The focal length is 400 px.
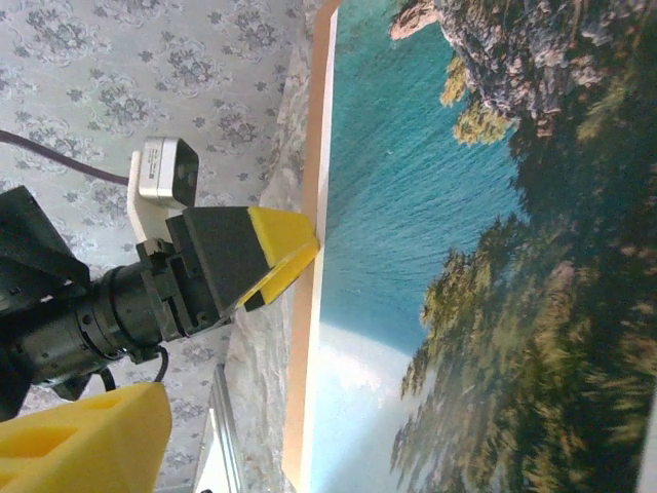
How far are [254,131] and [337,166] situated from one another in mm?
252

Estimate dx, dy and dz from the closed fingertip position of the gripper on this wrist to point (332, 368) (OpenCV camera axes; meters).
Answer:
(0.000, 0.049, 0.185)

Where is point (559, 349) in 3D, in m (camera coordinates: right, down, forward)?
(0.077, 0.034, 0.132)

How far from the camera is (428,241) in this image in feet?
0.646

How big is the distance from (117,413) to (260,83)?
475mm

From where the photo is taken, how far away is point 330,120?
1.031 ft

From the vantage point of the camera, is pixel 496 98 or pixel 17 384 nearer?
pixel 496 98

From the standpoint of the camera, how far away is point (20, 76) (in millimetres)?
403

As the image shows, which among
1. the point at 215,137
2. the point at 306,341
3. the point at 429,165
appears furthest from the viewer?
the point at 215,137

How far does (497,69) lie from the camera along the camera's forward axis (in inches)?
6.53

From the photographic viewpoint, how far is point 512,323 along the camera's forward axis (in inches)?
5.90

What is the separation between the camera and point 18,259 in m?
0.218

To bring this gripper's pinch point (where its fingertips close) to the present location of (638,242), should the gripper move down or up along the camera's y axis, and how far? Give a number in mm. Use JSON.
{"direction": "up", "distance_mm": 37}

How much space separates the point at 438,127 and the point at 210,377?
0.582 metres

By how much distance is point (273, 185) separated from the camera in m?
0.443

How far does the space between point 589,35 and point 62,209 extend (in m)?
0.522

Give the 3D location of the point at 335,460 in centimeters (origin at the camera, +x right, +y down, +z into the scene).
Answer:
(0.3, 14.1, 26.3)

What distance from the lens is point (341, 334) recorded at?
0.884ft

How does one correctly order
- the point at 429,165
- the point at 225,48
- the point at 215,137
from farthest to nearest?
the point at 215,137
the point at 225,48
the point at 429,165

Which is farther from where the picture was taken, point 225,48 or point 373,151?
point 225,48

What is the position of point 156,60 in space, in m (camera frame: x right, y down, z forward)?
(-0.192, -0.207, 0.439)

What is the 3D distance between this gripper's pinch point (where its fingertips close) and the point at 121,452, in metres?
0.044

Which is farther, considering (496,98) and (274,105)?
(274,105)

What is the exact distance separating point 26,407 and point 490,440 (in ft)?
2.070

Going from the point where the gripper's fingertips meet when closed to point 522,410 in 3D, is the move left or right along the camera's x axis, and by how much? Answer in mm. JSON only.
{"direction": "right", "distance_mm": 40}

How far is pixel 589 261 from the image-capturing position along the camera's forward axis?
12.6 cm

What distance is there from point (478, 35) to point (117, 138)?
0.419m
